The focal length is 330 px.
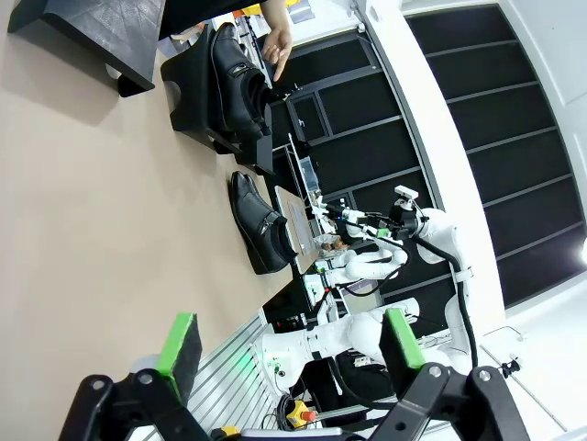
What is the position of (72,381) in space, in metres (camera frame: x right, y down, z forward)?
(-0.191, 0.136, 0.222)

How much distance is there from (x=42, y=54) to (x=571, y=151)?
5928mm

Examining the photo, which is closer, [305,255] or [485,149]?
[305,255]

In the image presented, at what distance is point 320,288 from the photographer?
7.267 ft

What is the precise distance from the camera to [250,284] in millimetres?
765

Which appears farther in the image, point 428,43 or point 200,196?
point 428,43

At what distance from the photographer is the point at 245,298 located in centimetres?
70.4

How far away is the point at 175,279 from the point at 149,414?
37.9 cm

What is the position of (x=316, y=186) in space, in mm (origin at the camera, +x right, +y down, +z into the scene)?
(334, -551, 4616)

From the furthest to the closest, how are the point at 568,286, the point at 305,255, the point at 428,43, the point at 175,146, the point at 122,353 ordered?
the point at 428,43 → the point at 568,286 → the point at 305,255 → the point at 175,146 → the point at 122,353

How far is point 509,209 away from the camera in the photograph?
13.246 ft

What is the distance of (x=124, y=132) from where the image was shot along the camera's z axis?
420 millimetres

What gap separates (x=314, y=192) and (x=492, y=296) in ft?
9.460

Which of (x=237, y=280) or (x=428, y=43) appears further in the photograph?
(x=428, y=43)

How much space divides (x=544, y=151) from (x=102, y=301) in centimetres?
560.9

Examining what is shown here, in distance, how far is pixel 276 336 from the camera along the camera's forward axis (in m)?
1.061

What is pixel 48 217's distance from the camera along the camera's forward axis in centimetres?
25.4

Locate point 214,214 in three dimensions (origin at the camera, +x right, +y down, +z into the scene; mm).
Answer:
(-164, -23, 680)

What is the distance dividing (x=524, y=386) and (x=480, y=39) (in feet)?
16.651

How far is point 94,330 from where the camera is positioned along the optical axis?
27.3 centimetres

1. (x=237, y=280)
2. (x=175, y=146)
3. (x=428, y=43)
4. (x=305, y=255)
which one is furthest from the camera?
(x=428, y=43)

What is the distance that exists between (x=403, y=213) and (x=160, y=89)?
0.740 m

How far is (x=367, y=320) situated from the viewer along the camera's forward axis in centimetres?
97.0
